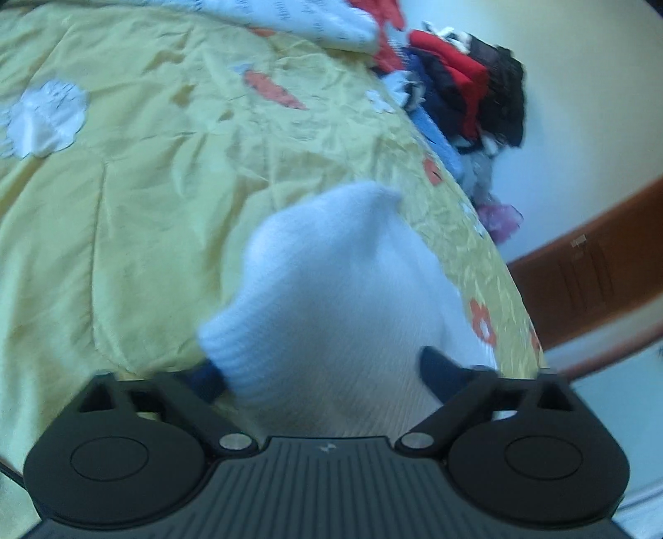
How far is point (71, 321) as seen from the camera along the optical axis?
3.57 inches

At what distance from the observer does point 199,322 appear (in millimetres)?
133

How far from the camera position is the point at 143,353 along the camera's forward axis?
0.359 ft

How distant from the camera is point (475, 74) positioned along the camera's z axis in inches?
49.22

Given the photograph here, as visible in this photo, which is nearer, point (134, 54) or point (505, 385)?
point (505, 385)

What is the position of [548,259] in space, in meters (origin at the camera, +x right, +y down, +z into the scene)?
(1.846, -0.148, 2.078)

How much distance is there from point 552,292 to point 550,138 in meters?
1.271

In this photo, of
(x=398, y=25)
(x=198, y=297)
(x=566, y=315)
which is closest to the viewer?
(x=198, y=297)

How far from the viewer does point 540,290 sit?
85.33 inches

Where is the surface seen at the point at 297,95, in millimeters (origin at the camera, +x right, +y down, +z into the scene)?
(-31, -198, 292)

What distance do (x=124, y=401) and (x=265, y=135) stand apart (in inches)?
8.25

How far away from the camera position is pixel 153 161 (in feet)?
0.471

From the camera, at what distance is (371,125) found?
0.358m

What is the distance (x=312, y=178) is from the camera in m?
0.234

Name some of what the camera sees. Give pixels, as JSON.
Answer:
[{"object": "sweater", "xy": [332, 299]}]

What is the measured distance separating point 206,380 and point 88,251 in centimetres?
7.8

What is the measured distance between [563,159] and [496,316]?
228.9 centimetres

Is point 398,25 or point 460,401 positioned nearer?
point 460,401
